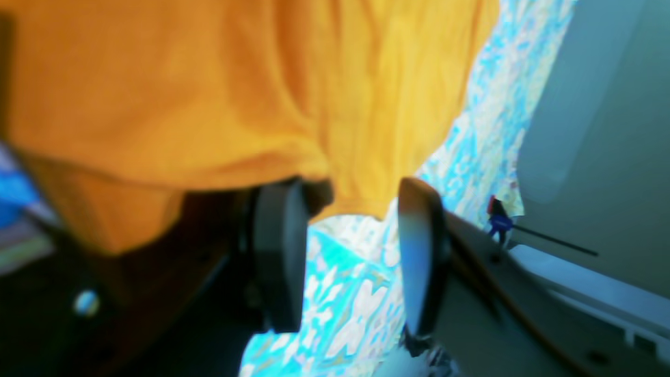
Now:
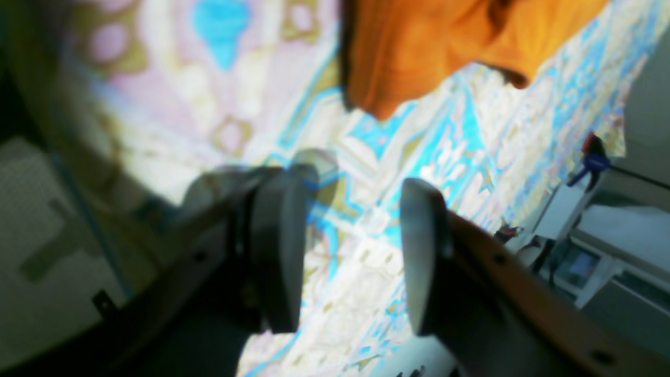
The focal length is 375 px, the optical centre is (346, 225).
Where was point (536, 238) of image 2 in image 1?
hidden
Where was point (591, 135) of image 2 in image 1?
[492, 199]
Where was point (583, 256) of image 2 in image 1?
hidden
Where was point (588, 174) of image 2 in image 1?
[496, 233]
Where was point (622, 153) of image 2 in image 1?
[521, 212]
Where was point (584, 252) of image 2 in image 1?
hidden
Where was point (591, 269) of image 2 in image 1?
hidden
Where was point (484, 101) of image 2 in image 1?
[340, 229]
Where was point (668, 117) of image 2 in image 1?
[553, 179]
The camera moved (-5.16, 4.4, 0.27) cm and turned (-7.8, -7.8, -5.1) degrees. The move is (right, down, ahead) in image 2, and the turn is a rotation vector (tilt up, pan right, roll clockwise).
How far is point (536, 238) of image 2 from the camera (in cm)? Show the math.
Match in image 1: hidden, so can't triangulate
Depth ≈ 79.6 cm
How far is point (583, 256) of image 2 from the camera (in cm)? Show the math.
Match in image 1: hidden, so can't triangulate
Depth ≈ 314.5 cm
